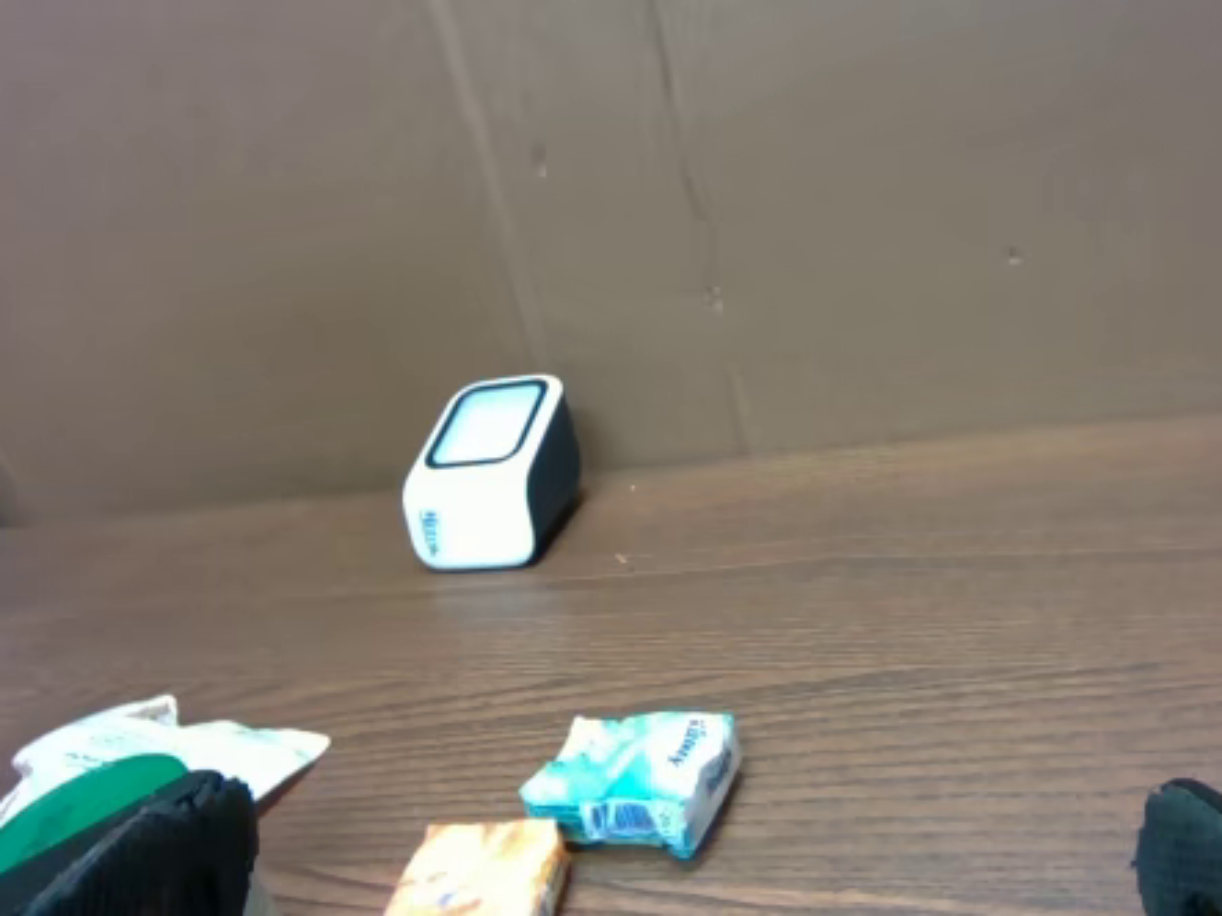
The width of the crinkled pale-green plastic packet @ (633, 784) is 6.9 centimeters.
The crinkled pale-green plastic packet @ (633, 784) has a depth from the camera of 32.6 centimeters.
